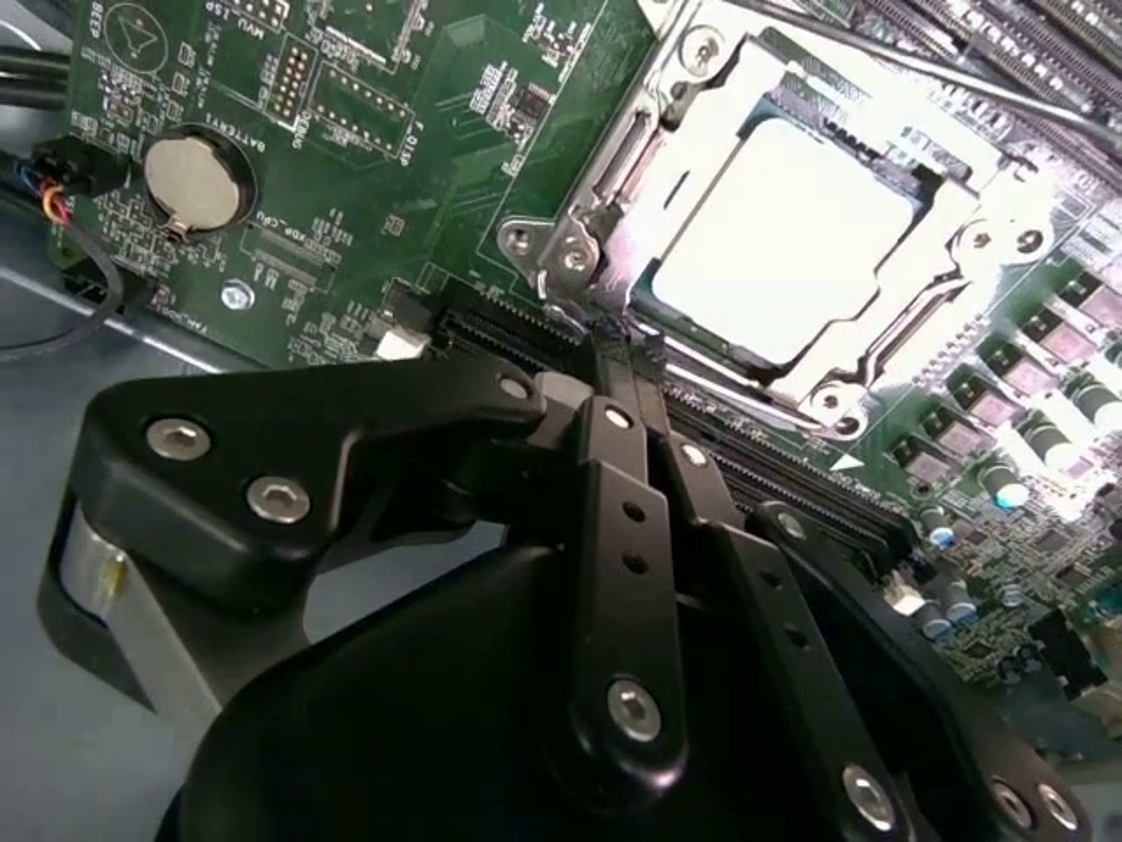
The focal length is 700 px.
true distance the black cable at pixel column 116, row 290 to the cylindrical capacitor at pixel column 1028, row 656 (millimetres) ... 272
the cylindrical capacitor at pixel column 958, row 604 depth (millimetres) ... 197
